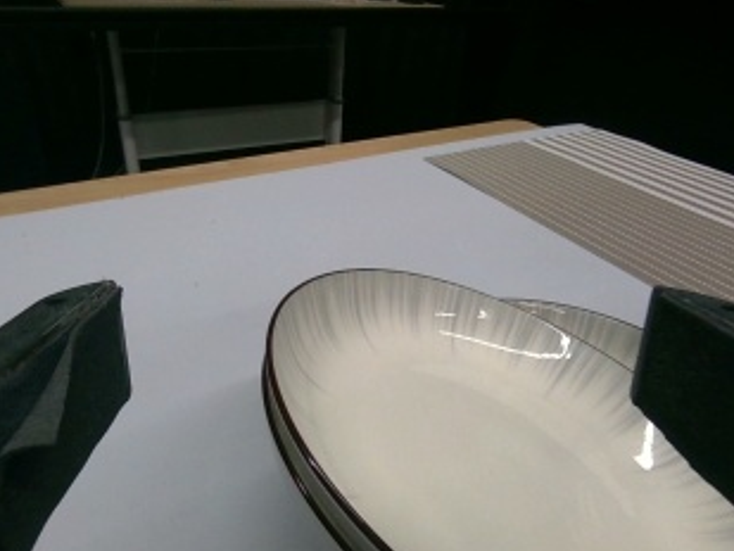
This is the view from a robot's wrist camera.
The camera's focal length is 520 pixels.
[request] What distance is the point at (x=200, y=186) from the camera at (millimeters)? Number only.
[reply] 459
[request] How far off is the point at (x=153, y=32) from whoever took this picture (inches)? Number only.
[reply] 59.2
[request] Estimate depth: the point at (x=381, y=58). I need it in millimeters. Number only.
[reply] 1928
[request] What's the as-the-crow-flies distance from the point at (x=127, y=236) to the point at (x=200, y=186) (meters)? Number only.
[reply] 0.102
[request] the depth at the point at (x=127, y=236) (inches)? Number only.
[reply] 14.8
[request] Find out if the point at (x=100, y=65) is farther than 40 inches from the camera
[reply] yes
